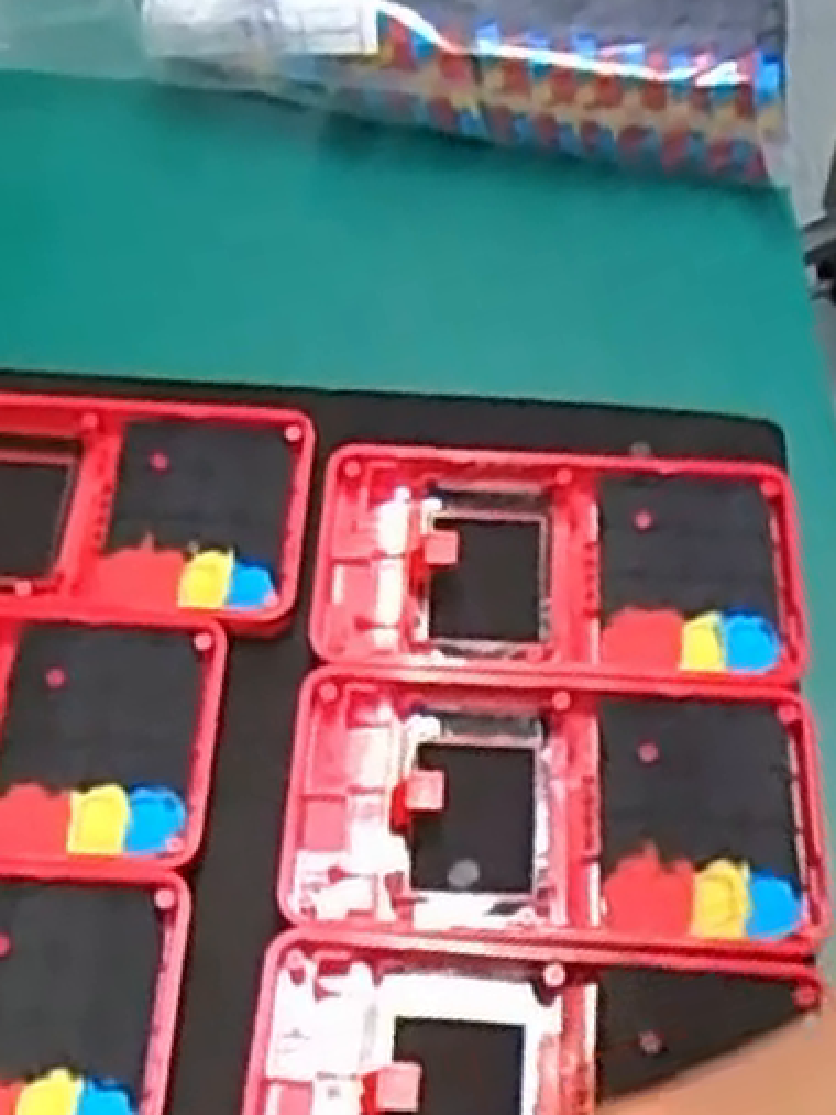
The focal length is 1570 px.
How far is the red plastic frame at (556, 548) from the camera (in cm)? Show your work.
Edge pixels: (315, 552), (799, 573)
Actual size ≈ 12.3 cm
Size in pixels = √((799 - 315)² + (573 - 552)²) = 484 px
Depth = focal length × actual size / size in pixels = 1570 × 12.3 / 484 = 39.9 cm
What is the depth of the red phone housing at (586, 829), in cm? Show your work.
Edge pixels: (287, 798), (823, 829)
Actual size ≈ 12.5 cm
Size in pixels = √((823 - 287)² + (829 - 798)²) = 537 px
Depth = focal length × actual size / size in pixels = 1570 × 12.5 / 537 = 36.5 cm
